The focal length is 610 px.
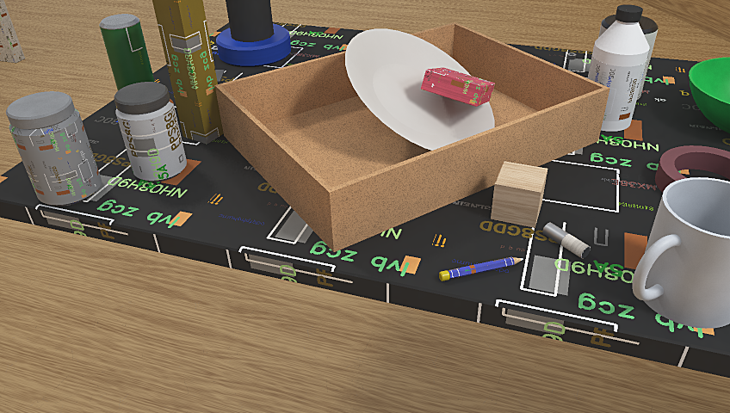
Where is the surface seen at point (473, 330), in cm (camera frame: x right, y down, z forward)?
(29.9, 34.1, 168.3)

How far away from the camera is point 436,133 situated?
30.78 inches

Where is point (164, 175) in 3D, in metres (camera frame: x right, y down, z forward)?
(-0.242, -0.038, 0.742)

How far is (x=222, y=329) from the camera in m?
1.711

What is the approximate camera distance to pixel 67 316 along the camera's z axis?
5.811 feet

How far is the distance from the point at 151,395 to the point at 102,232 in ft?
3.213

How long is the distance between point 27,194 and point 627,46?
0.754 meters

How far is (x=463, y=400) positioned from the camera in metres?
1.500

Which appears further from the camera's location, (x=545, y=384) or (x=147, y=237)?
(x=545, y=384)

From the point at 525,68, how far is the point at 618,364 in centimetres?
102.6

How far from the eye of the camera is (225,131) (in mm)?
825

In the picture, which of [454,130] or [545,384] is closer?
[454,130]

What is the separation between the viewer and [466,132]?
802 millimetres

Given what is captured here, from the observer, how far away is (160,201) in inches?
28.19

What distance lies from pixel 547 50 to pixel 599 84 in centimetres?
31.4

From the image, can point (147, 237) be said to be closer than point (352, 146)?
Yes

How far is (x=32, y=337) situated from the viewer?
1707 millimetres
